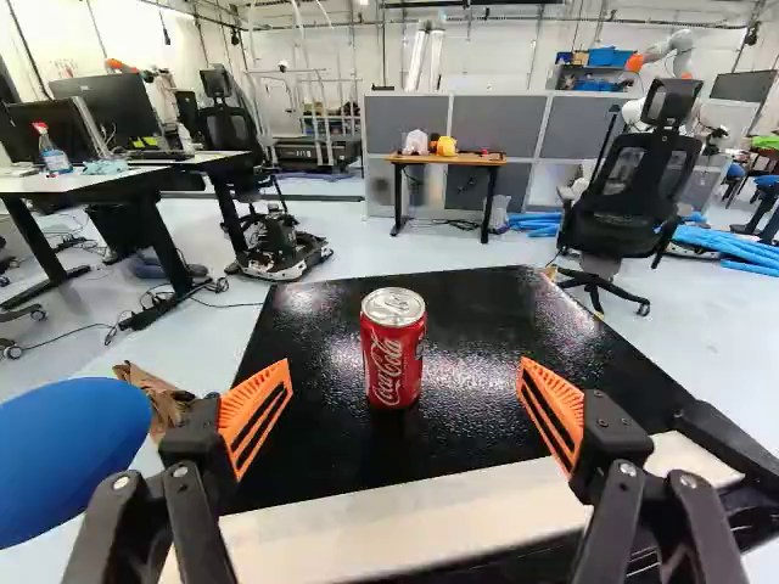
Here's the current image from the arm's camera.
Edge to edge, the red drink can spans 52 mm.
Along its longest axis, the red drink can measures 117 mm.
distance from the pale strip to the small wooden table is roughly 2500 mm
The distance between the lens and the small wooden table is 2309 mm.
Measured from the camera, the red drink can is 237 mm away.
